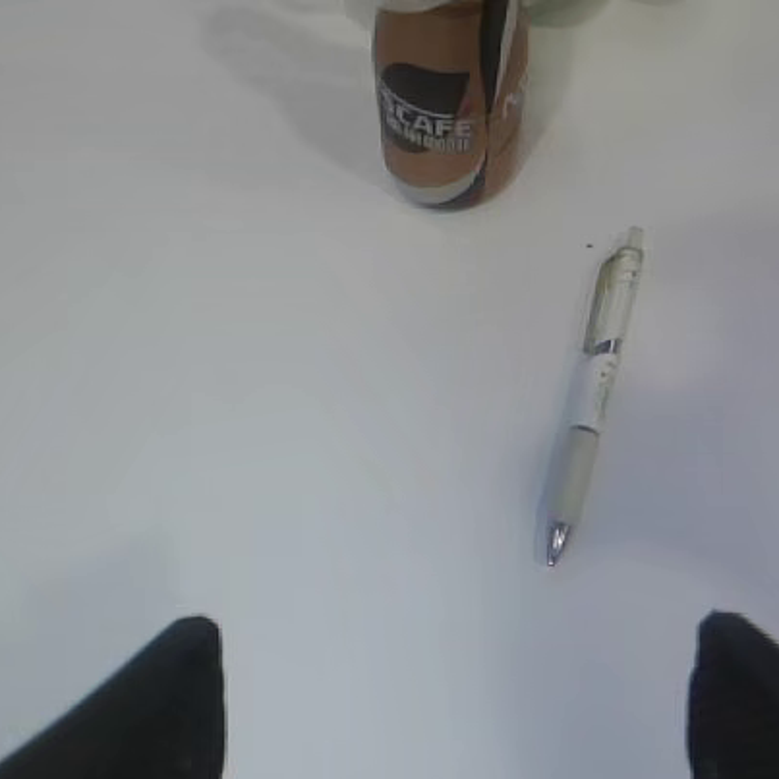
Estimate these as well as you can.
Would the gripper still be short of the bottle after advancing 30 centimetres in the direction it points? no
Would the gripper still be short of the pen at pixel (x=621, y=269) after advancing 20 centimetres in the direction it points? yes
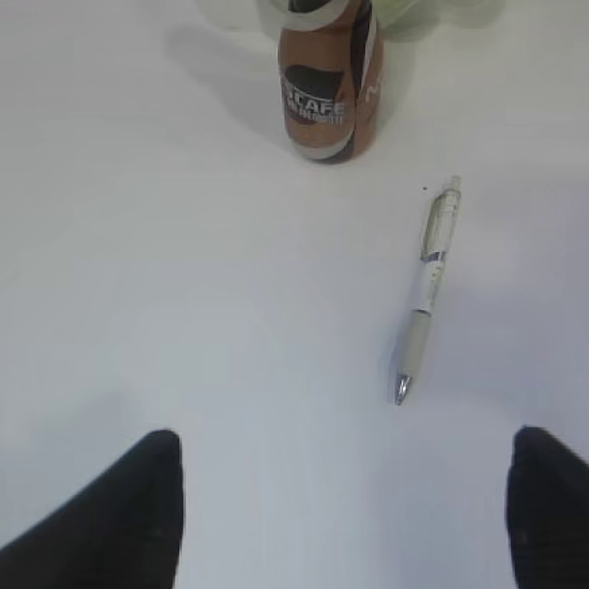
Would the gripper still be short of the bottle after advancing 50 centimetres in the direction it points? no
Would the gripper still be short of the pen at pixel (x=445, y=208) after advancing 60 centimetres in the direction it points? no
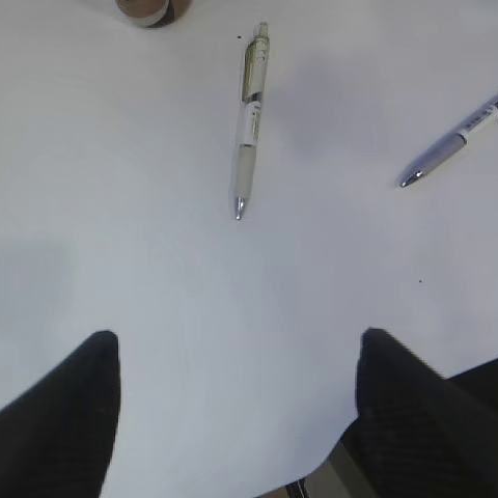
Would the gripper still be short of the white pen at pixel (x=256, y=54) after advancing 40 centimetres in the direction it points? no
